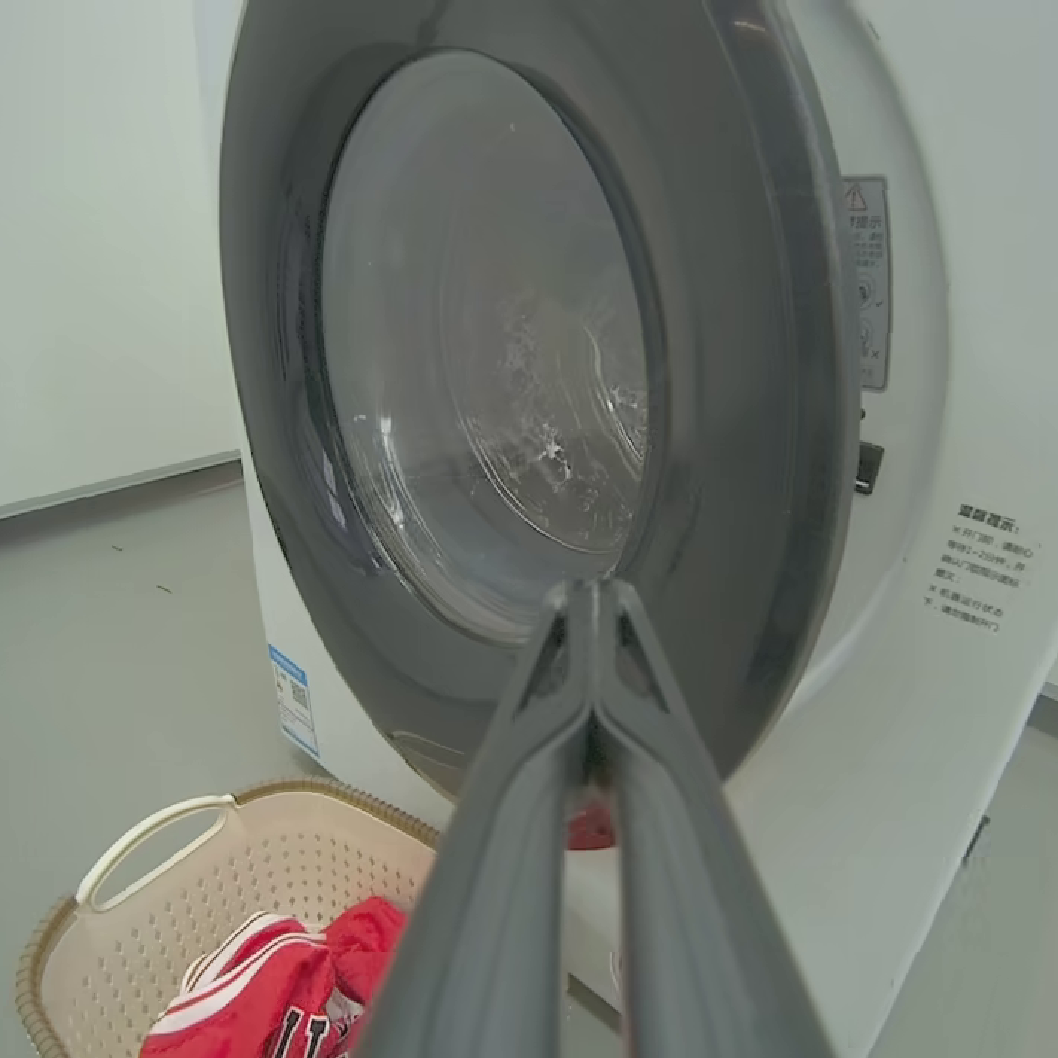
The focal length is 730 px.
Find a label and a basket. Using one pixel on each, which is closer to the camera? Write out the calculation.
Label: at (863, 188), depth ≈ 27.9 cm
Basket: at (307, 845), depth ≈ 58.1 cm
Comparison: 27.9 < 58.1
Closer to the camera: label
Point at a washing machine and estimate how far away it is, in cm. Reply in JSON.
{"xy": [923, 173], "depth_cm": 26.0}
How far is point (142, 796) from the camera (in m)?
0.755
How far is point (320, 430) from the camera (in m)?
0.488
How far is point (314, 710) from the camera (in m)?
0.705
